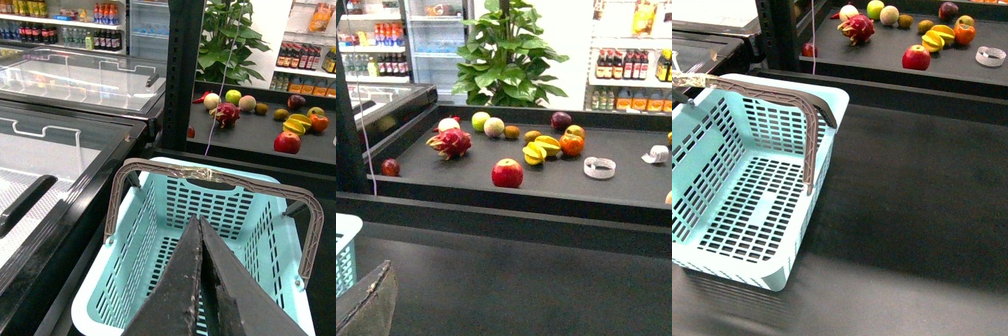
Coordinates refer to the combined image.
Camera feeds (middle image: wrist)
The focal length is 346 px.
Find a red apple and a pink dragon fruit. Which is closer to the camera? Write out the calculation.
Red apple: at (507, 173), depth ≈ 101.1 cm
Pink dragon fruit: at (451, 141), depth ≈ 118.3 cm
Depths: 101.1 < 118.3
Closer to the camera: red apple
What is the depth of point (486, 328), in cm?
59.6
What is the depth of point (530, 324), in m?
0.603
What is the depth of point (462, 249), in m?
0.777
